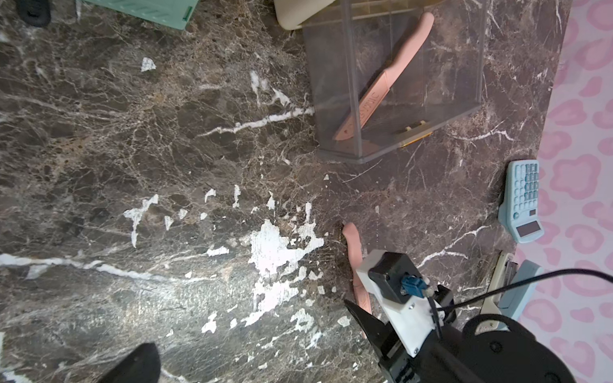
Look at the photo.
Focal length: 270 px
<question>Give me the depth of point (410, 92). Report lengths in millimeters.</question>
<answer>355 millimeters</answer>
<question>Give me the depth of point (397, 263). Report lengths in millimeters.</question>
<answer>248 millimeters</answer>
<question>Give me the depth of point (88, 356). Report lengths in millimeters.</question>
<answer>196 millimeters</answer>
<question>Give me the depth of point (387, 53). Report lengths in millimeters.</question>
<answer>318 millimeters</answer>
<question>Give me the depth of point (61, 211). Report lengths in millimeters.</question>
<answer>177 millimeters</answer>
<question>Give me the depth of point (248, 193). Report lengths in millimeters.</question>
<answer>253 millimeters</answer>
